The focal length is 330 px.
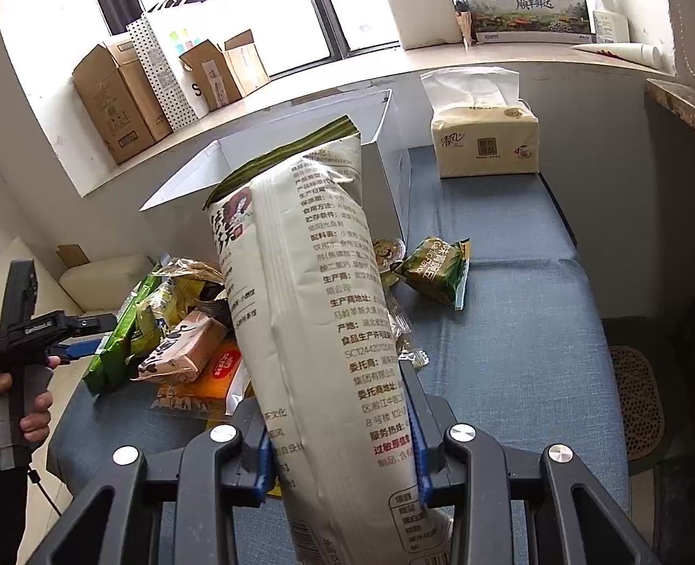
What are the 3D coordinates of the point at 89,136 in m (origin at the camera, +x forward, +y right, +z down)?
(0.755, -0.829, -0.474)

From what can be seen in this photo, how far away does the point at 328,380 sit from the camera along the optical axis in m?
0.082

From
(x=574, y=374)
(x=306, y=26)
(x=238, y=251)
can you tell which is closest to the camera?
(x=238, y=251)

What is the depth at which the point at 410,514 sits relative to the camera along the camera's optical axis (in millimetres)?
72

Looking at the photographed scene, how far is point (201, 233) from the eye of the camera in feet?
1.119

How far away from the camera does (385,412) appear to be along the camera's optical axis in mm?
79

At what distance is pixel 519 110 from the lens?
12.88 inches

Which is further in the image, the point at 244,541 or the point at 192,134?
the point at 192,134

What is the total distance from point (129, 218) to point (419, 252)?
0.859 m

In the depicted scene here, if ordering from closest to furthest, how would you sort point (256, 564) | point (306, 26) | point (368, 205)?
point (256, 564)
point (368, 205)
point (306, 26)

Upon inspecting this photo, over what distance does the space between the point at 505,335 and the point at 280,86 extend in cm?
77.0

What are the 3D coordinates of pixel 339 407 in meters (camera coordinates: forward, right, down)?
(0.079, -0.002, 0.031)

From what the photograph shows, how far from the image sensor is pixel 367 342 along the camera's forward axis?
0.086m

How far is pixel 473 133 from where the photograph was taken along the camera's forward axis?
349mm

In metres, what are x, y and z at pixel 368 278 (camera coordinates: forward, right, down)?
(0.096, 0.006, -0.001)

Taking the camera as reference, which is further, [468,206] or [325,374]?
[468,206]

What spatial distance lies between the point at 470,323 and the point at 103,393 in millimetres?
402

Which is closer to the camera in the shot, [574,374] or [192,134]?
[574,374]

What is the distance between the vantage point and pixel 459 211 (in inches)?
13.73

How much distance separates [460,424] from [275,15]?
1198 mm

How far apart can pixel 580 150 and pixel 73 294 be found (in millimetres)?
1659

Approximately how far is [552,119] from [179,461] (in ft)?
1.909

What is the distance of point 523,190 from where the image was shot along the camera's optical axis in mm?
345
